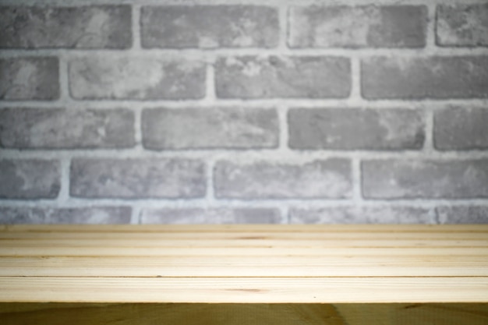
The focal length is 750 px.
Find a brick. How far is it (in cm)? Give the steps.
Pixel: (361, 215)
Edge pixels: (291, 215), (431, 215)
Size in the image = 431 - 291 = 140 px
True size ~ 20.5 cm
Distance = focal length * true size / size in the image = 750 * 20.5 / 140 = 109.8 cm
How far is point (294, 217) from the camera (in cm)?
110.1
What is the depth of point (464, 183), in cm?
109.3
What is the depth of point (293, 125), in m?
1.088
